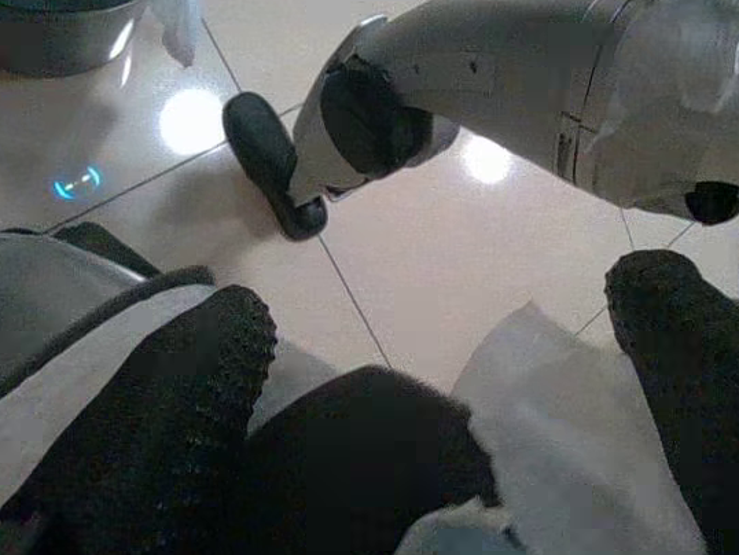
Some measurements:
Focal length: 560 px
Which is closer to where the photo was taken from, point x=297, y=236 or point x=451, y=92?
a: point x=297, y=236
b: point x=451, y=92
b
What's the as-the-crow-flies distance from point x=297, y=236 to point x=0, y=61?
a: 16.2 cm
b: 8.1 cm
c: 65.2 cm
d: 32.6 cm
d
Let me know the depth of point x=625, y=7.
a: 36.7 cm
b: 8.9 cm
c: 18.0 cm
c
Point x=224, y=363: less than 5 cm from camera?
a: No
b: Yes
a
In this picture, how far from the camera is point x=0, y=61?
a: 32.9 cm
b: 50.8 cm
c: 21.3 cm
b
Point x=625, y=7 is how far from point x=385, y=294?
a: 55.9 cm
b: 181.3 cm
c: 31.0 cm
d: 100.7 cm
a
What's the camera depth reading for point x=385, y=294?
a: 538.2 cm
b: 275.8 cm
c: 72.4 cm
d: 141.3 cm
c
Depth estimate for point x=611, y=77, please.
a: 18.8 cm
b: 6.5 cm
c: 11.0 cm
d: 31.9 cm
a
